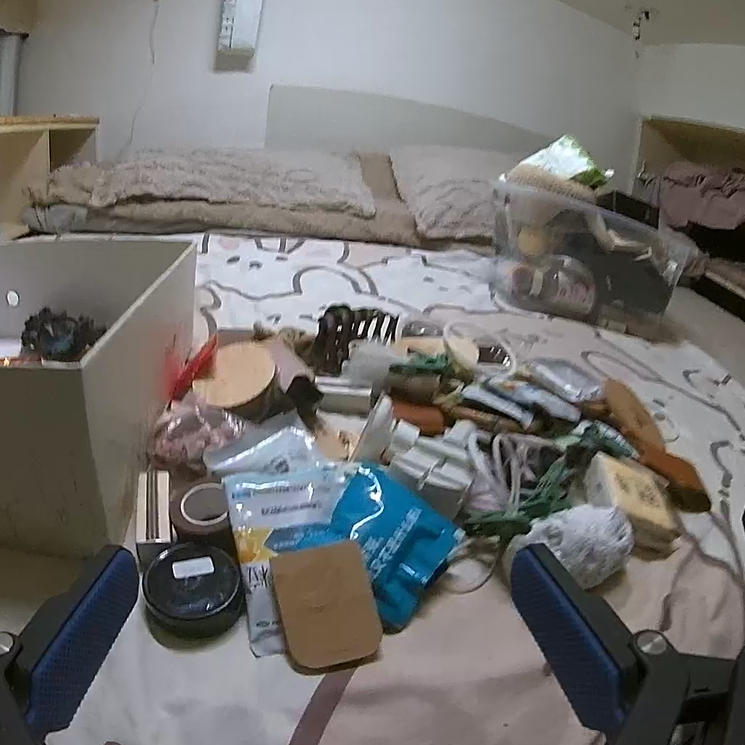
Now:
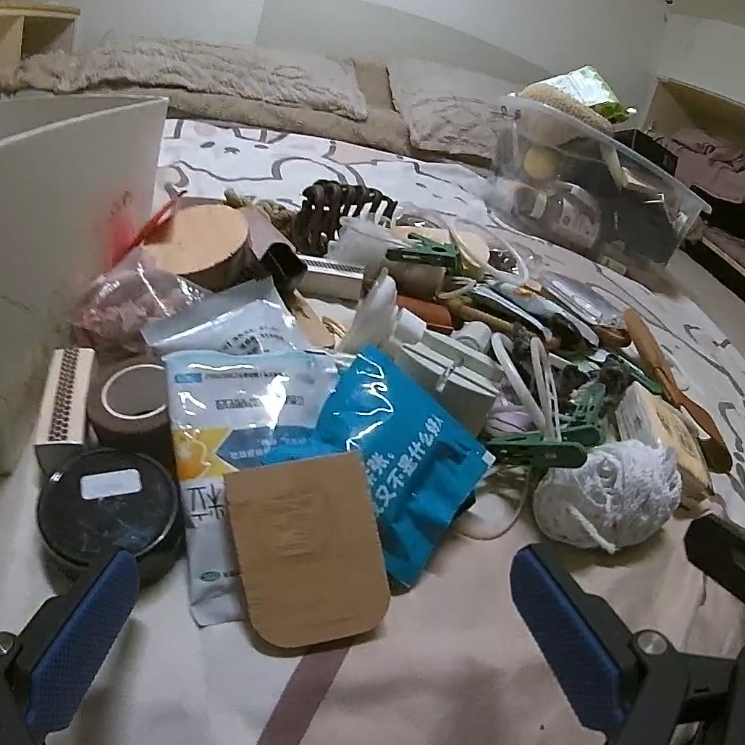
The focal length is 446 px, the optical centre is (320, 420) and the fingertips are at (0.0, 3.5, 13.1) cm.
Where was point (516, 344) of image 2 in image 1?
[492, 439]
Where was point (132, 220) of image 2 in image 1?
[180, 356]
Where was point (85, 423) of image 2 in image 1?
[169, 526]
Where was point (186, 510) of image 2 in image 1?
[245, 582]
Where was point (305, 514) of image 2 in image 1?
[322, 581]
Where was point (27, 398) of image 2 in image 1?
[124, 509]
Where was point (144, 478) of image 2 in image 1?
[215, 563]
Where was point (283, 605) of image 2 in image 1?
[310, 640]
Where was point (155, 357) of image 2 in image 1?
[214, 478]
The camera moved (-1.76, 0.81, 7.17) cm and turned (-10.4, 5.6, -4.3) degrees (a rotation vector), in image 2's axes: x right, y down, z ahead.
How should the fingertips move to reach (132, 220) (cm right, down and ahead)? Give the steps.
In image 1: (180, 356)
Lens distortion: too large to triangulate
Depth ≈ 26.8 cm
Right of the camera ≈ -13.1 cm
Down from the camera ≈ -14.0 cm
From the fingertips = (right, down, depth) − fingertips = (-13.1, -14.0, 26.8) − (0.0, 3.5, 13.1) = (-13.1, -17.5, 13.7) cm
Between the fingers? no
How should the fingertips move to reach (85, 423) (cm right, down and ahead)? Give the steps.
In image 1: (169, 526)
Lens distortion: too large to triangulate
Depth ≈ 14.5 cm
Right of the camera ≈ -8.5 cm
Down from the camera ≈ 0.1 cm
From the fingertips = (right, down, depth) − fingertips = (-8.5, 0.1, 14.5) − (0.0, 3.5, 13.1) = (-8.5, -3.4, 1.4) cm
Between the fingers? no
